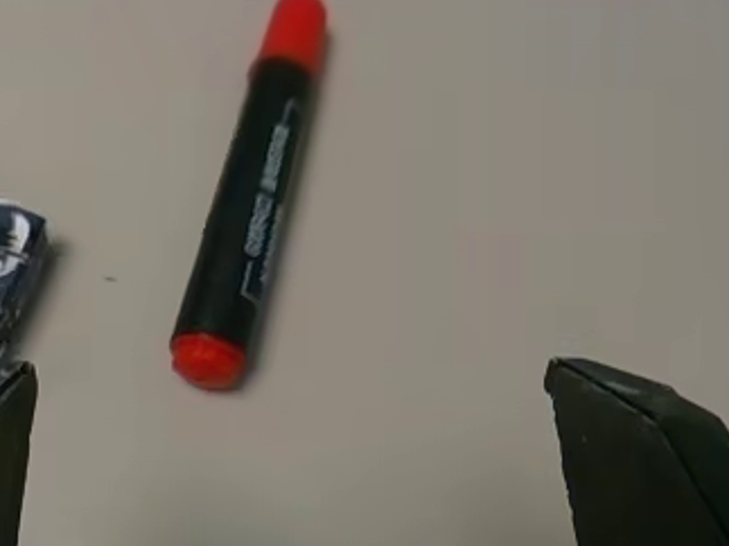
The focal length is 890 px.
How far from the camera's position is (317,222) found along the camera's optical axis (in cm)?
24.0

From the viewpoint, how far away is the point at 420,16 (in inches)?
11.39

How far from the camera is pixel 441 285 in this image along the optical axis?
0.785 feet

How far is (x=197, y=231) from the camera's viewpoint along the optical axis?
0.229 meters

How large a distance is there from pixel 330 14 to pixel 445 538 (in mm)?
162

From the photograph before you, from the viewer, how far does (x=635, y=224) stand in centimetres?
26.6

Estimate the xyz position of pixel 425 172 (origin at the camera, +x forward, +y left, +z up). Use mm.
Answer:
(258, -16, 28)

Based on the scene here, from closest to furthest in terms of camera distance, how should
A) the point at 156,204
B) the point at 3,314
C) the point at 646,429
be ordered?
the point at 646,429, the point at 3,314, the point at 156,204

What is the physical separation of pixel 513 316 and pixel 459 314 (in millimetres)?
15

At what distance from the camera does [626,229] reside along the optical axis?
26.5 cm

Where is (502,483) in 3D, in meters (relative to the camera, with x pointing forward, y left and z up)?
(0.214, -0.032, -0.050)

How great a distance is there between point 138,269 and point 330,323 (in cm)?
5.0

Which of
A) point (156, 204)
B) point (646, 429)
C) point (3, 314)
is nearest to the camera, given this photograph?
point (646, 429)

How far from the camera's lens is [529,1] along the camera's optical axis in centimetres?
30.5

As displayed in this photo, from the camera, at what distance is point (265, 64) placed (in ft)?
0.808

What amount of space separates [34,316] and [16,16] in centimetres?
9.9

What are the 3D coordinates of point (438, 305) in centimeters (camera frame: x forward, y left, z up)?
(23.6, -1.8, -0.9)

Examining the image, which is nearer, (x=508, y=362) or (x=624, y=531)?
(x=624, y=531)

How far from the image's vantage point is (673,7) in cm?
31.9

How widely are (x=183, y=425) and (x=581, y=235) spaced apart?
12.4 cm

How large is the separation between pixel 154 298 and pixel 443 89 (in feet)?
0.369

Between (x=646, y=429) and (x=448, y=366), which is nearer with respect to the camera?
(x=646, y=429)

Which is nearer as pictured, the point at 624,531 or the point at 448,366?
the point at 624,531
